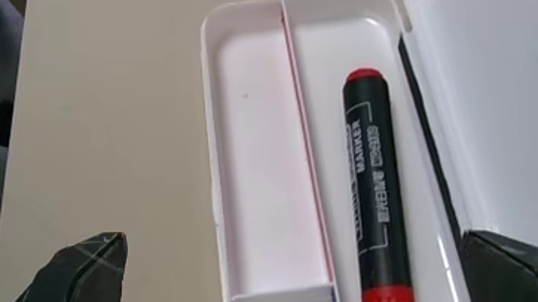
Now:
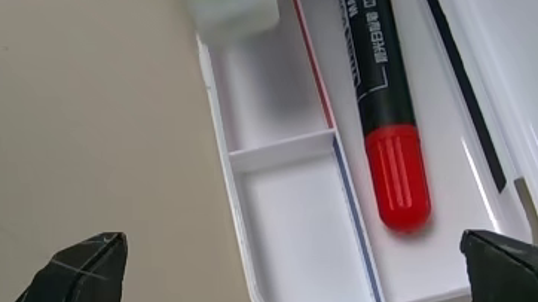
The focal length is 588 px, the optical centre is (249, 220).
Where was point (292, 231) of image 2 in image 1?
out of view
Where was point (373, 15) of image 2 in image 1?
[379, 174]
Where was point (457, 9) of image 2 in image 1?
[458, 176]
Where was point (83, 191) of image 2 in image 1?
out of view
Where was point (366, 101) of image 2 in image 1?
[366, 258]
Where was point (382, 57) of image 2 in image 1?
[385, 217]
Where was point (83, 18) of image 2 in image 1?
[106, 140]
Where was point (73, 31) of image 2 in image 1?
[95, 152]
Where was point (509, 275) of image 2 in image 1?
on the gripper
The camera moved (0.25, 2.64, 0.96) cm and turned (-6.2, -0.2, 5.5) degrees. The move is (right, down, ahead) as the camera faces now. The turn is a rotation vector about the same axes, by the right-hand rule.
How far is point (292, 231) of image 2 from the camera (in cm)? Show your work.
In image 1: out of view, so can't triangulate
Depth by eye: about 19.3 cm
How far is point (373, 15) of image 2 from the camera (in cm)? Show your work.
In image 1: (379, 174)
Lens distortion: small
Without the rotation = (379, 174) rotated by (6.2, 0.2, -5.5) degrees = (375, 97)
Disparity in y = 97 - 15 = 82 px
Pixels from centre = 97 - 220 = -123 px
Depth = (focal length * move down - pixels from centre * move ahead) / disparity = (588 * 2.64 - (-123) * 0.96) / 82 = (1552.32 - (-118.08)) / 82 = 1670.4 / 82 = 20.4 cm
